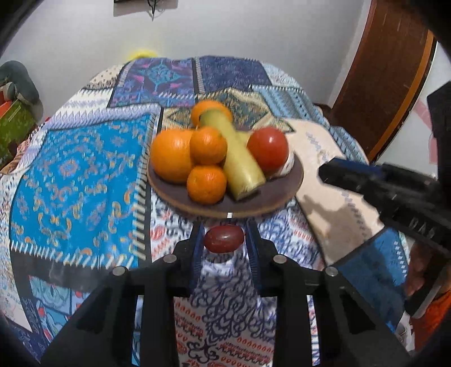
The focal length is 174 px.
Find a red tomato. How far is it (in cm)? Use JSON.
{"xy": [268, 148], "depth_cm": 17.0}
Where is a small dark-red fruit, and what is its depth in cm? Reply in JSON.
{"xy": [224, 239], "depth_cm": 11.1}
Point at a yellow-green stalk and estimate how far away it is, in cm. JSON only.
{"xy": [240, 164], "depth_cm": 16.0}
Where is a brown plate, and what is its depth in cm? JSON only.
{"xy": [174, 194], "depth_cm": 16.5}
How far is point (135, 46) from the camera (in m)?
0.74
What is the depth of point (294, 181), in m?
0.19
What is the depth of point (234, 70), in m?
0.41
